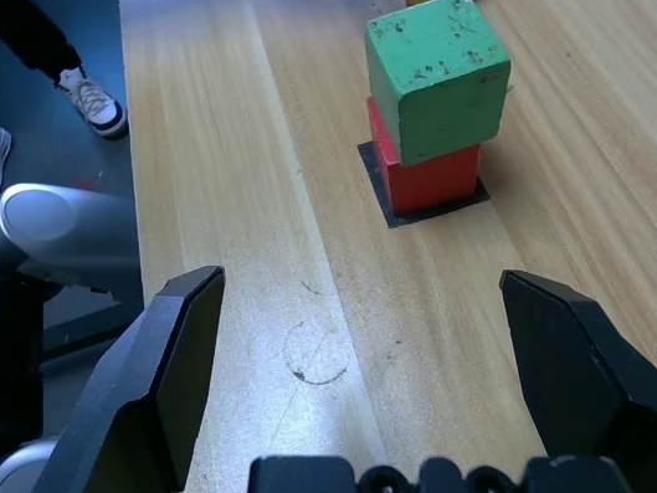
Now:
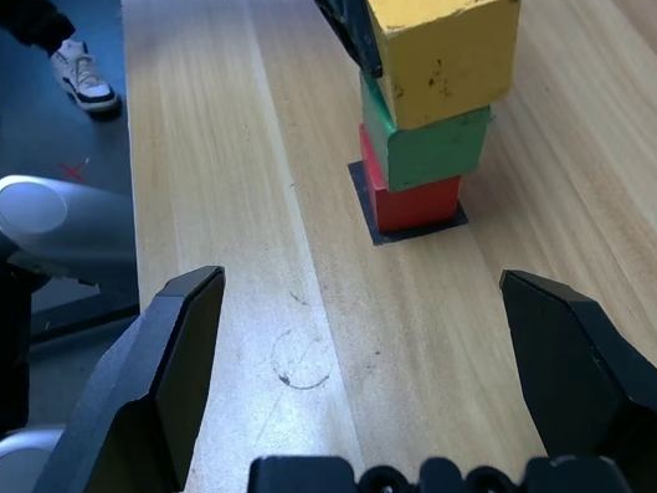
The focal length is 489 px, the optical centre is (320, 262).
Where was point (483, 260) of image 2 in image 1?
[509, 237]
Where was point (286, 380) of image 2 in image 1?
[300, 375]
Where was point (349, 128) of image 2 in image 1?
[357, 108]
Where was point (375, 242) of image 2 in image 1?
[390, 225]
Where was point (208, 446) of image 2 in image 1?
[219, 449]
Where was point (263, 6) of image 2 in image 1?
out of view
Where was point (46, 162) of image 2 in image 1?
[61, 177]
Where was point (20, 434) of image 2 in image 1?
[34, 445]
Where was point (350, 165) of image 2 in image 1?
[360, 146]
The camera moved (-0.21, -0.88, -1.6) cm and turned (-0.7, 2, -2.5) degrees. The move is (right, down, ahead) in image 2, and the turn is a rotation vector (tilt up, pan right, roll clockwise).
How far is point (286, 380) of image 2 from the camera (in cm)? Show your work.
Match in image 1: (300, 375)
Lens distortion: small
Corrected for the turn = (300, 375) rotated by (0.7, -2, 2.5) degrees = (278, 368)
Disparity in y = 368 - 380 = -12 px
Pixels from centre = 368 - 262 = 106 px
Depth = (focal length · move down - pixels from centre · move ahead) / disparity = (489 · (-0.88) - 106 · (-1.6)) / (-12) = (-430.32 - (-169.6)) / (-12) = -260.72 / (-12) = 21.7 cm
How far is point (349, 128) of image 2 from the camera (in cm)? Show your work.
Match in image 1: (357, 108)
Lens distortion: small
Corrected for the turn = (357, 108) rotated by (0.7, -2, 2.5) degrees = (347, 103)
Disparity in y = 103 - 128 = -25 px
Pixels from centre = 103 - 262 = -159 px
Depth = (focal length · move down - pixels from centre · move ahead) / disparity = (489 · (-0.88) - (-159) · (-1.6)) / (-25) = (-430.32 - 254.4) / (-25) = -684.72 / (-25) = 27.4 cm
